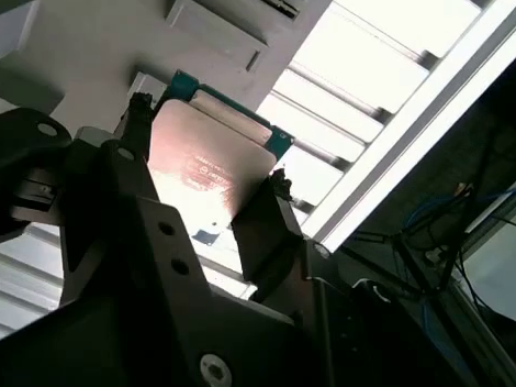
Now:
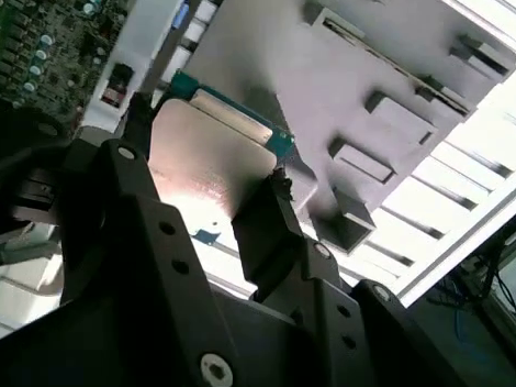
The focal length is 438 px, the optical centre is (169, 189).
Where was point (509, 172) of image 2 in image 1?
[392, 117]
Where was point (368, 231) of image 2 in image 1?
hidden
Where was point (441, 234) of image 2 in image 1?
[314, 207]
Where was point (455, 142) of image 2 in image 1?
[310, 72]
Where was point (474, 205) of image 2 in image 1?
[352, 165]
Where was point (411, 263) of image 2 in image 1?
hidden
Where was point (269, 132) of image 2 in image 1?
moved
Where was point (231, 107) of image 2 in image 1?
moved
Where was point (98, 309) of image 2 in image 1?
on the gripper
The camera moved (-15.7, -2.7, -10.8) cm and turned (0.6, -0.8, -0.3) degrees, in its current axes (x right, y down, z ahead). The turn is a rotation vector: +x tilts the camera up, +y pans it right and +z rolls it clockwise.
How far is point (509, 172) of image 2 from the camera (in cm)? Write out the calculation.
In image 1: (392, 117)
Lens distortion: too large to triangulate
Depth by eye: about 38.3 cm
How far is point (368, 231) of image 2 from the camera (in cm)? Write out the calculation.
In image 1: hidden, so can't triangulate
Depth by eye: about 37.1 cm
